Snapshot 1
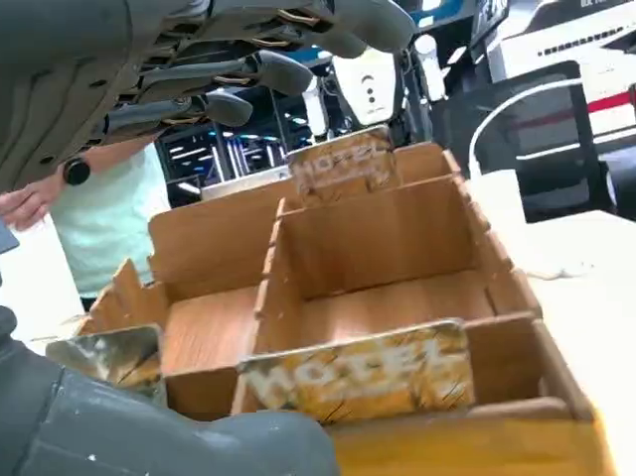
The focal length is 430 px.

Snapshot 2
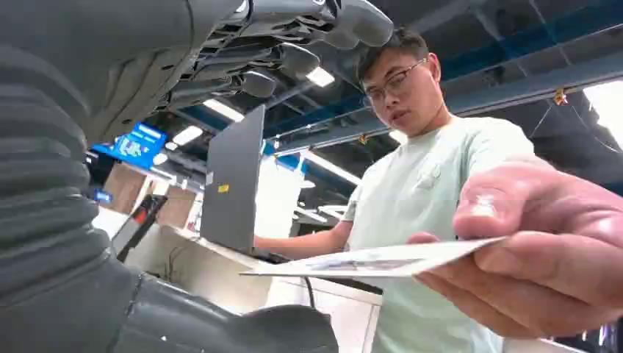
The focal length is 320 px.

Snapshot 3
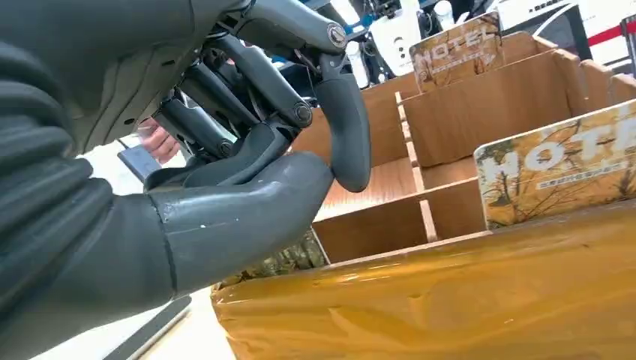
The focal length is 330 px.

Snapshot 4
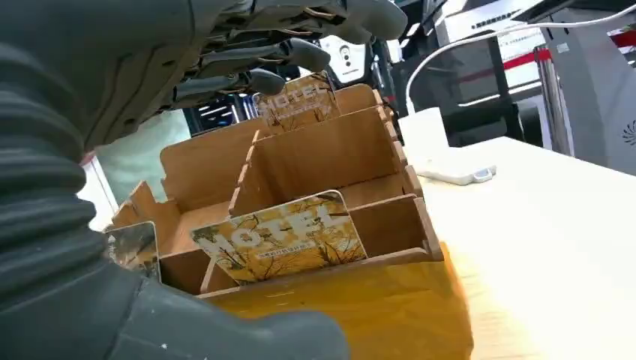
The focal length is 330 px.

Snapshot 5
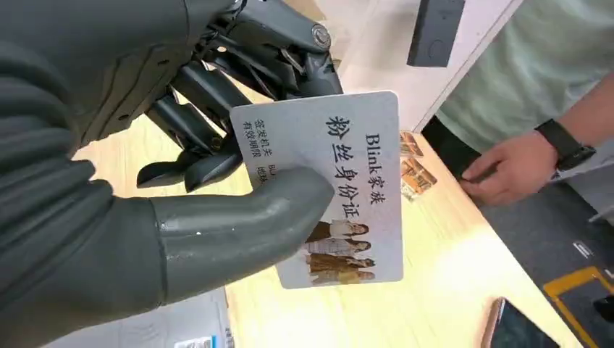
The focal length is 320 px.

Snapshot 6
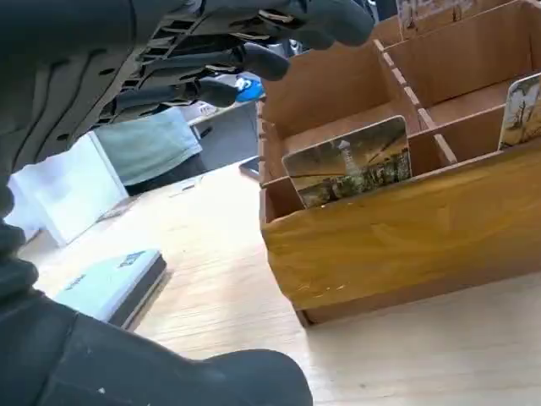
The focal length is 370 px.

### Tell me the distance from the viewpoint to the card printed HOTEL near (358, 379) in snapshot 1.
105 mm or so.

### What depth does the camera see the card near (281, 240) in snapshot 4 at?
111 mm from the camera.

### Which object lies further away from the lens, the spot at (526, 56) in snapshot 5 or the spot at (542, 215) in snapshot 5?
It would be the spot at (542, 215) in snapshot 5.

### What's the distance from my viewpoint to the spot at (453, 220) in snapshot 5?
Around 406 mm.

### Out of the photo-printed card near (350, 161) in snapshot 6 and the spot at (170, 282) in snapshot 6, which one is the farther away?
The spot at (170, 282) in snapshot 6 lies farther out.

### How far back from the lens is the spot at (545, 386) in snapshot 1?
Somewhere near 130 mm.

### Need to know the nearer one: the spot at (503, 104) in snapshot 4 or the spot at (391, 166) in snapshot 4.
The spot at (391, 166) in snapshot 4.

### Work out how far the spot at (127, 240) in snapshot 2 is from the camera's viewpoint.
The depth is 871 mm.

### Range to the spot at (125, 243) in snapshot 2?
871 mm.

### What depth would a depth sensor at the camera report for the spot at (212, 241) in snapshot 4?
I'd estimate 110 mm.

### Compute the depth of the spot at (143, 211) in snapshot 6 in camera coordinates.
The spot at (143, 211) in snapshot 6 sits about 604 mm away.

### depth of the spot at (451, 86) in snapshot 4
Somewhere near 1369 mm.

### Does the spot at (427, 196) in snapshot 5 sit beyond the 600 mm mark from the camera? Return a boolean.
false

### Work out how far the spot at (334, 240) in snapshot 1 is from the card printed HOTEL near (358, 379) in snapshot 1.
Looks like 131 mm.

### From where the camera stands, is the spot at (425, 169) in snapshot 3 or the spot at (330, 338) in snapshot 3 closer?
The spot at (330, 338) in snapshot 3 is closer.

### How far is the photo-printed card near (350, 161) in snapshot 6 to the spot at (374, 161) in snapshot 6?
That's roughly 11 mm.

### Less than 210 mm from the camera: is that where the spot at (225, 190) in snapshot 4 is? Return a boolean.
false

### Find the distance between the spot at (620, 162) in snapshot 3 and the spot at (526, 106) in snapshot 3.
My estimate is 129 mm.

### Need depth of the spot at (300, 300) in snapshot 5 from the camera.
I'd say 260 mm.

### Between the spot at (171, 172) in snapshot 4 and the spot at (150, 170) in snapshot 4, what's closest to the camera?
That's the spot at (171, 172) in snapshot 4.

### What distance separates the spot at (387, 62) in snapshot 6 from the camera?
It's about 247 mm away.

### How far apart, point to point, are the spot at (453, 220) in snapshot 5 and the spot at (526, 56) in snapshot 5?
About 270 mm apart.

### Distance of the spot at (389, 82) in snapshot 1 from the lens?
Close to 2023 mm.

